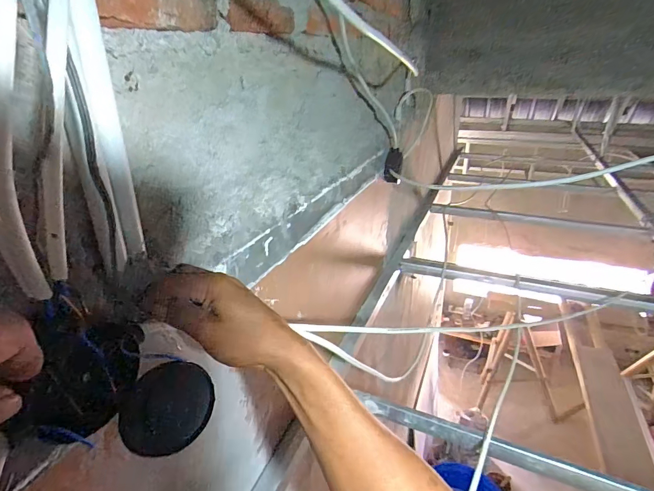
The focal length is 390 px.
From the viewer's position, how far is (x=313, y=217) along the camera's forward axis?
656 mm

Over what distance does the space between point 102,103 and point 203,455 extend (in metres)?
0.405

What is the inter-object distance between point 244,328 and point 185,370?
0.304ft

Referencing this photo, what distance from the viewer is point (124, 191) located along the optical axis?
13.27 inches

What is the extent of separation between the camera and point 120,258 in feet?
1.122

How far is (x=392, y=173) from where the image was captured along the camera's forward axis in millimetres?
1018

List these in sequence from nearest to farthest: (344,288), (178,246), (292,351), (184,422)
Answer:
(292,351), (184,422), (178,246), (344,288)

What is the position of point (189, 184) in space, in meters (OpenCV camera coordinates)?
(-0.150, -0.066, 0.423)

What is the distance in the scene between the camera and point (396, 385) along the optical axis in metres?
1.970

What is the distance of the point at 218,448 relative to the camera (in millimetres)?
506

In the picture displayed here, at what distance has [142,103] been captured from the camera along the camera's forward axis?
369 millimetres

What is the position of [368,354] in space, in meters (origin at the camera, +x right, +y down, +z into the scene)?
(0.121, 0.317, 1.126)

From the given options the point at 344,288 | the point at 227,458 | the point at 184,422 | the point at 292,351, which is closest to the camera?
the point at 292,351

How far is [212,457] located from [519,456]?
0.507 metres

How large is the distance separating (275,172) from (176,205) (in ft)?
0.622

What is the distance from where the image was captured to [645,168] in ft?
6.660

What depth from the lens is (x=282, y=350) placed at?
325mm

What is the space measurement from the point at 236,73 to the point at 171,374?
1.166 feet

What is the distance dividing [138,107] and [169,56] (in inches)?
2.66

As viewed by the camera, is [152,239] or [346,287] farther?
[346,287]

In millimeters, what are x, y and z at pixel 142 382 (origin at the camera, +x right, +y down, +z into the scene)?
(-161, 119, 339)

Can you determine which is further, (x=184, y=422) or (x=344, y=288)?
(x=344, y=288)

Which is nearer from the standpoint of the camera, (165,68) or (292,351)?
(292,351)
